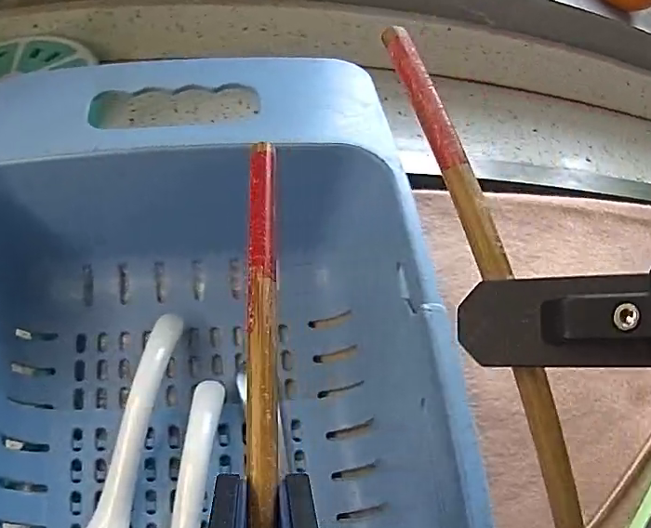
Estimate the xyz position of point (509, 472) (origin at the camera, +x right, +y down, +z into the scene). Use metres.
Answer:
(0.075, 0.080, 0.209)

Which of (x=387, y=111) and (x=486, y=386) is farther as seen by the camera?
(x=387, y=111)

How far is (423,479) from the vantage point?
0.176 meters

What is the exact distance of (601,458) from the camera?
0.221 m

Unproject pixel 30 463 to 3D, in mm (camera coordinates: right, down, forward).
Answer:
(-119, 78, 198)

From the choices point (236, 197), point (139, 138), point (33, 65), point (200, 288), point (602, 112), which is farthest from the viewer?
point (602, 112)

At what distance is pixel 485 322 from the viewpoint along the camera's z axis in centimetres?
11.8

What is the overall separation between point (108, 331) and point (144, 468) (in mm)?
66

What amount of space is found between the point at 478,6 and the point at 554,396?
0.988 feet

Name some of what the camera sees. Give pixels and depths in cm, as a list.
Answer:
- blue basket [371, 116]: 24.0 cm

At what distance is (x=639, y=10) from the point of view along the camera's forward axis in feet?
1.379

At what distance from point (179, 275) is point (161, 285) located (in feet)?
0.034

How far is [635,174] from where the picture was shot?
0.422 m

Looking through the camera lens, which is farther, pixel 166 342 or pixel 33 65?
pixel 33 65

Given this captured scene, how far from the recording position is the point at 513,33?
413 mm

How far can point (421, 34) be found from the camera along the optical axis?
0.397 m

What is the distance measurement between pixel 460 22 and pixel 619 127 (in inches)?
7.10

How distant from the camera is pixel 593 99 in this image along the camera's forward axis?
0.459m
